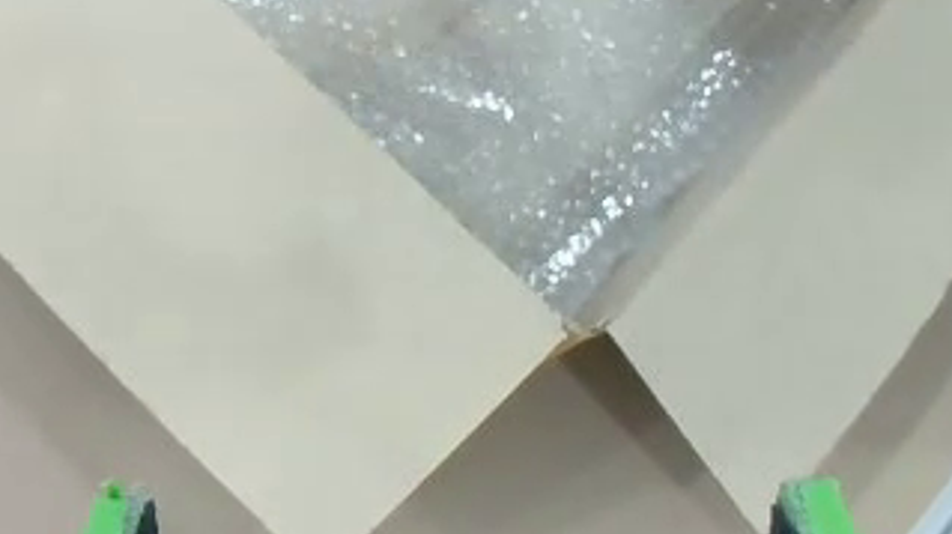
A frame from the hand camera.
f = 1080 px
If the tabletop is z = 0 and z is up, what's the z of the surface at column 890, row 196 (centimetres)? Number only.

8.2

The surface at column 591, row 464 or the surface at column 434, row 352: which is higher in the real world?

surface at column 434, row 352

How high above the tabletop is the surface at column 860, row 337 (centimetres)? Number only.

7.0

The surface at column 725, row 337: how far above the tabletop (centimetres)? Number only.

9.3

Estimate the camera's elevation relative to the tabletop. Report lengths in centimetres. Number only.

44.7

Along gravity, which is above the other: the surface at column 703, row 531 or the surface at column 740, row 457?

surface at column 740, row 457

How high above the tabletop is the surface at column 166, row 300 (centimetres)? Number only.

6.4

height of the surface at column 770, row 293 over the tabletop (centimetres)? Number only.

9.1

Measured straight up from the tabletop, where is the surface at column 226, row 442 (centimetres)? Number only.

5.4

